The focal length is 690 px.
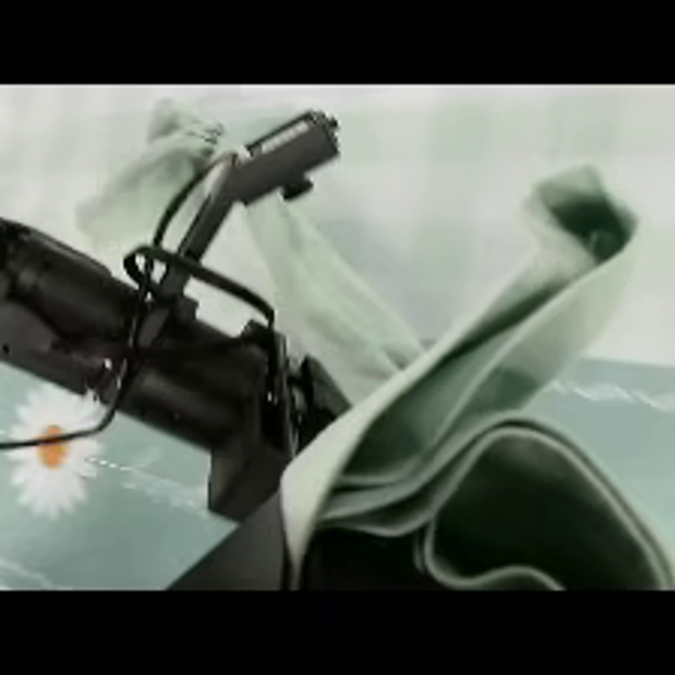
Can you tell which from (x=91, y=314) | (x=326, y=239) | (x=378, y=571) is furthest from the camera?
(x=326, y=239)

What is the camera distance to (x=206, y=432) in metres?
0.371

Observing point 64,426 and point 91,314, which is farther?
point 64,426

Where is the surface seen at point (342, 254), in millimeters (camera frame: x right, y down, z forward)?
(35, -87, 497)

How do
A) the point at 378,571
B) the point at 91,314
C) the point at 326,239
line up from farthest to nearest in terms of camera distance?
1. the point at 326,239
2. the point at 91,314
3. the point at 378,571

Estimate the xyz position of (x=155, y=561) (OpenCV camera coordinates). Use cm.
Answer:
(-10.9, 14.8, 54.6)

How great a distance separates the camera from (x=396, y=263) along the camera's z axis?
47.2 cm

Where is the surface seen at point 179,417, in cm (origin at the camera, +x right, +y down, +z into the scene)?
(-6.0, 2.2, 36.6)

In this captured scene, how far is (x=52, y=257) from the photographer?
35.6cm

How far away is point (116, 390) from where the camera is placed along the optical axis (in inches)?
14.05

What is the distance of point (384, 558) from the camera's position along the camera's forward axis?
0.480 feet

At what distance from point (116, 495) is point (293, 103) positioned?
1.145 ft

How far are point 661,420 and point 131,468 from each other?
0.393 m

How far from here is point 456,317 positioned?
443 millimetres

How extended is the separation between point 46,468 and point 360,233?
35.7 centimetres

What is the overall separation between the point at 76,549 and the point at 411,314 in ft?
1.158

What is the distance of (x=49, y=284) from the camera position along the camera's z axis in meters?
0.352

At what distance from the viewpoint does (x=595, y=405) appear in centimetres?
39.1

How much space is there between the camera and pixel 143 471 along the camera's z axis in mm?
567

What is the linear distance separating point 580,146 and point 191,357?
0.874 feet

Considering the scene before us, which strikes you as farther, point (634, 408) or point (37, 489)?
point (37, 489)

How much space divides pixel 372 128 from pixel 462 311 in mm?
158
